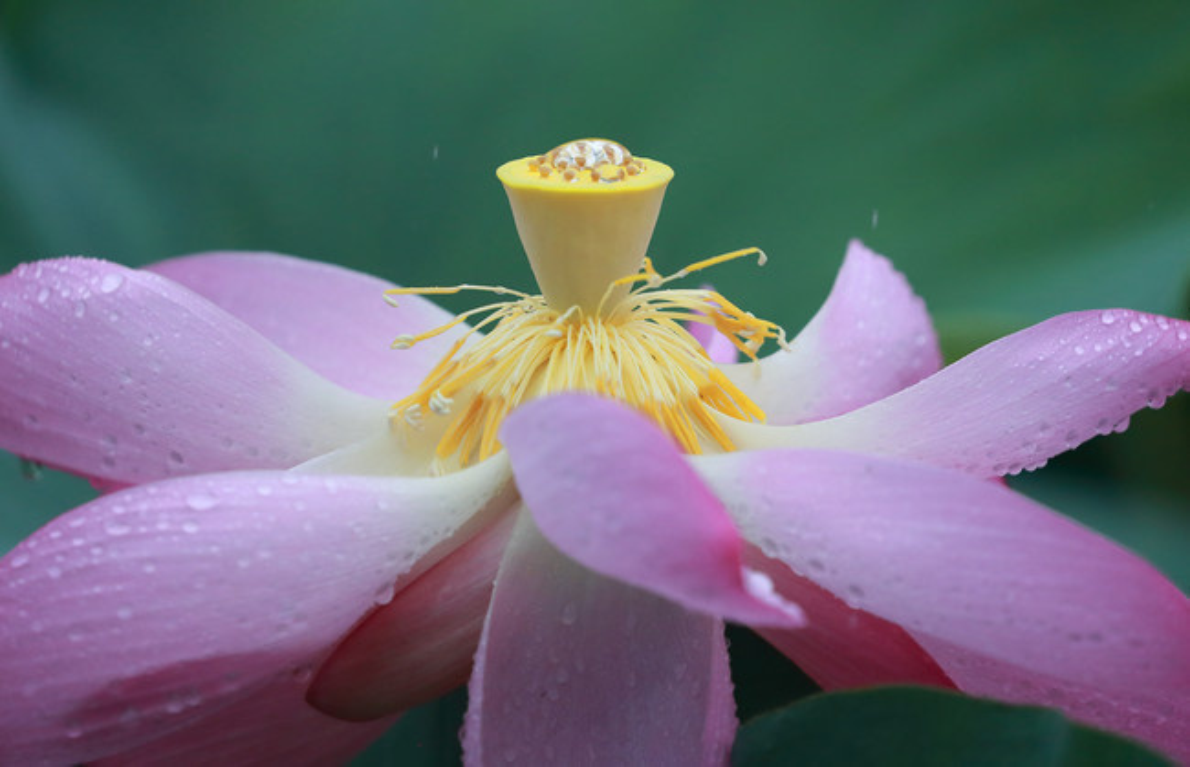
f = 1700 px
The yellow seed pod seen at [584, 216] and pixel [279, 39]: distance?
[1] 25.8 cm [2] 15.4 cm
[2] 15.4 cm
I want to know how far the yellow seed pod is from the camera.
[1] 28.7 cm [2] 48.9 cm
[1] 28.7 cm
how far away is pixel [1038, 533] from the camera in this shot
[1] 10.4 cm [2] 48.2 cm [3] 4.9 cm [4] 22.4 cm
[4] 22.4 cm
